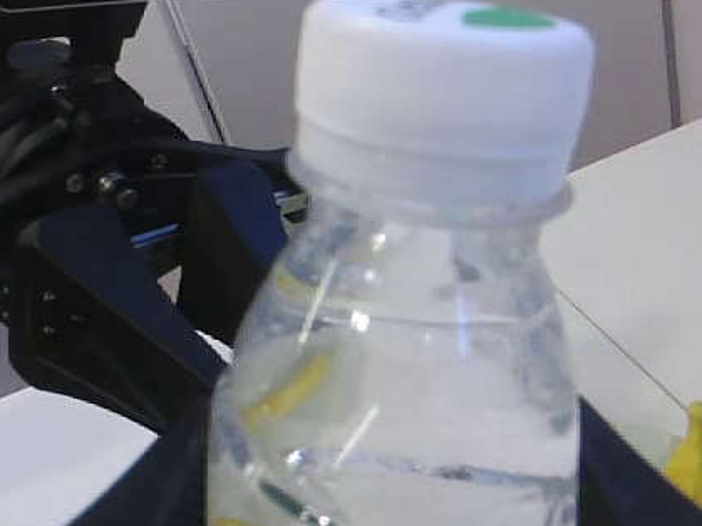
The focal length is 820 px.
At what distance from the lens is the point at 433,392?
0.100 meters

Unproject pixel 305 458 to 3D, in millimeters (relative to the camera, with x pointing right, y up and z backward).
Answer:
(-5, -23, -99)

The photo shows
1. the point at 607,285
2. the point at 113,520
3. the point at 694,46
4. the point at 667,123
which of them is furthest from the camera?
the point at 667,123

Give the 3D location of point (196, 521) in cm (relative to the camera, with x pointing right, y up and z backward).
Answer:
(-1.7, -2.9, -9.5)

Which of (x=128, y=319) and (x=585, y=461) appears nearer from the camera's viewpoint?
(x=585, y=461)

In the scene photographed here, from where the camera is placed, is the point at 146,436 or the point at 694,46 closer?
the point at 146,436

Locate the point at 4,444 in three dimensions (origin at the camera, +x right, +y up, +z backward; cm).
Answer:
(-34.0, -17.8, -83.7)

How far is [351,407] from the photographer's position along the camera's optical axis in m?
0.101

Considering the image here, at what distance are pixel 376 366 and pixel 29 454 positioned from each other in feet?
2.594

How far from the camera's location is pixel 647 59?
1472 millimetres

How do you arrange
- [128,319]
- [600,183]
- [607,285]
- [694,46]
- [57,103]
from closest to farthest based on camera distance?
[128,319]
[57,103]
[607,285]
[600,183]
[694,46]

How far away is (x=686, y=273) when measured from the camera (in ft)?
2.483

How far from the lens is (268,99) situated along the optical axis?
1427 millimetres

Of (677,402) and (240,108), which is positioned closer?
(677,402)

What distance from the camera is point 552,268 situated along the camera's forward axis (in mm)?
822

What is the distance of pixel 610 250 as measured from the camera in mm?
821

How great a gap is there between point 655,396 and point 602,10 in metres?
0.965

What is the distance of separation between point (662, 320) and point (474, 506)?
0.670 m

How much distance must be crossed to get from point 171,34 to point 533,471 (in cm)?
134.8

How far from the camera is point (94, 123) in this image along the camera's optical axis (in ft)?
0.820

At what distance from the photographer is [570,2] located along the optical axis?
1403 mm

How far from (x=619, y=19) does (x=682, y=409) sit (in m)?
0.992

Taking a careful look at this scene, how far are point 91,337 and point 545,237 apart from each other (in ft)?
2.325
